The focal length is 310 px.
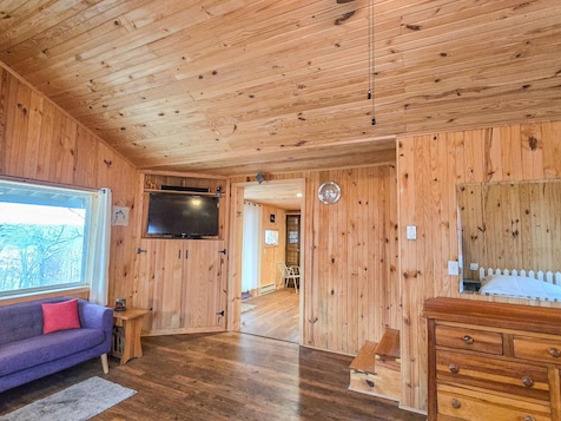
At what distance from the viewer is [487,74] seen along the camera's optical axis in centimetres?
221

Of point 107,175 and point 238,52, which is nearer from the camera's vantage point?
point 238,52

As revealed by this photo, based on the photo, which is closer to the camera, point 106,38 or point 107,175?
point 106,38

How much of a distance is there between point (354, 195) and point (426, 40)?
214 cm

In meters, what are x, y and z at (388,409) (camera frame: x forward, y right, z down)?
(2.66, 0.89, 1.67)

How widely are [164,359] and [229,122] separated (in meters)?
2.72

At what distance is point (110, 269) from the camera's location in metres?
3.97

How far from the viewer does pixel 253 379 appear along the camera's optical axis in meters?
3.11

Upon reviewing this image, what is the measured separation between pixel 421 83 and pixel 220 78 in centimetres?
158

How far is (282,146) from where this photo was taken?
3.34 meters

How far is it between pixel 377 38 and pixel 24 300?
402 cm

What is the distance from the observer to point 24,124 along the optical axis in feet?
10.2

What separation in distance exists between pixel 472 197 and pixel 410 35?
1.36 metres

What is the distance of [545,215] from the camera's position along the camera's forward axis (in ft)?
8.07

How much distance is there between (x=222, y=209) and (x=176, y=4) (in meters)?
3.01

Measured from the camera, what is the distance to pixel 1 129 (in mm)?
2930

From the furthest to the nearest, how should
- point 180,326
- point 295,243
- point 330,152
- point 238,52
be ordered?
point 295,243 → point 180,326 → point 330,152 → point 238,52

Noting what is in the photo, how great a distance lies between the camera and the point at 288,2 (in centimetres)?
202

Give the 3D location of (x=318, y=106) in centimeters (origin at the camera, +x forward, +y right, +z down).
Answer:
(278, 33, -91)

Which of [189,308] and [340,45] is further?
[189,308]

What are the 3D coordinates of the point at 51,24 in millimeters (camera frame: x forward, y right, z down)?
(2357, -1777, -1439)

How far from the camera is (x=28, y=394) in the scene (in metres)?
2.65

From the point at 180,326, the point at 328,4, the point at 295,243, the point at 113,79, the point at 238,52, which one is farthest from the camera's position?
the point at 295,243
